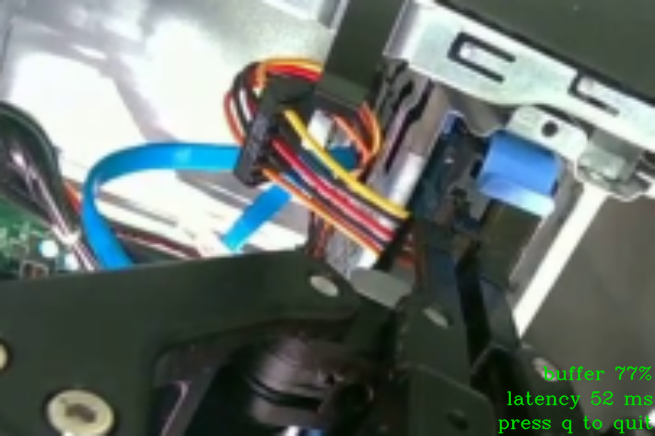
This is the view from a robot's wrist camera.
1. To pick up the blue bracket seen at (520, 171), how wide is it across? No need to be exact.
Around 16mm, I'd say.
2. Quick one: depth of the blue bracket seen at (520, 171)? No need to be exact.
The depth is 155mm.
